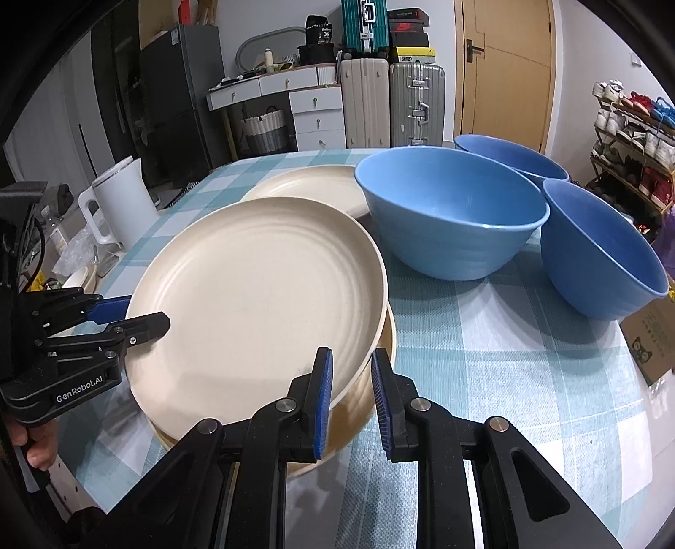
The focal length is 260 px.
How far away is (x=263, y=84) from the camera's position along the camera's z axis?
1362mm

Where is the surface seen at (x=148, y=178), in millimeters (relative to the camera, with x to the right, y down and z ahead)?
(-2207, -1249, 1998)

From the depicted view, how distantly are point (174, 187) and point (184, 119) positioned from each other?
0.77 meters

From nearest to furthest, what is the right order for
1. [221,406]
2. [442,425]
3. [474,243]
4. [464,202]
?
[442,425] → [221,406] → [474,243] → [464,202]

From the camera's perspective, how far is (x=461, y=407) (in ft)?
0.52

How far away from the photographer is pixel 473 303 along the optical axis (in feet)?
0.72

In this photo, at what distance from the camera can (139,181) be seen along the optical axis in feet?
1.39

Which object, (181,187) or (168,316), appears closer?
(168,316)

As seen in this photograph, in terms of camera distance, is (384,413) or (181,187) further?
(181,187)

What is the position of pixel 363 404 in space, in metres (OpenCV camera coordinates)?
(0.009, 0.065, 0.141)

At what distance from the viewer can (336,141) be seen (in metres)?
1.70

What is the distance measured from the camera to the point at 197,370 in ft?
0.50

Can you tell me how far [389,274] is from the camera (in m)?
0.25

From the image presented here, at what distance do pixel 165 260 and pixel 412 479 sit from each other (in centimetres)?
26.0

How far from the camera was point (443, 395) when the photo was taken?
0.17 m

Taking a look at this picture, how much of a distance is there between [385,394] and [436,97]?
6.422ft

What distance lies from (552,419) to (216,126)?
2.59 metres
